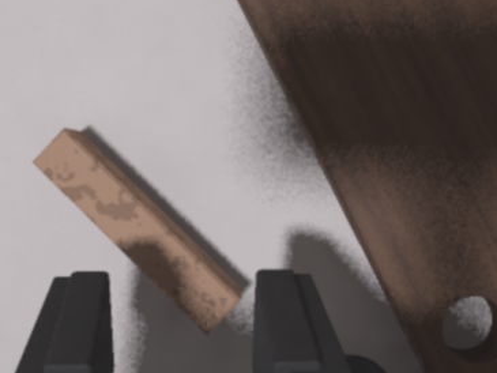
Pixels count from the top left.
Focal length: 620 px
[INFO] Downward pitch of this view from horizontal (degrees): 88
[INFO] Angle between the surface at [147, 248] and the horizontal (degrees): 0
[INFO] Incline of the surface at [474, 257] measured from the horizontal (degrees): 0
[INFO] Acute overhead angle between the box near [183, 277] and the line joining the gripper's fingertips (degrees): 44
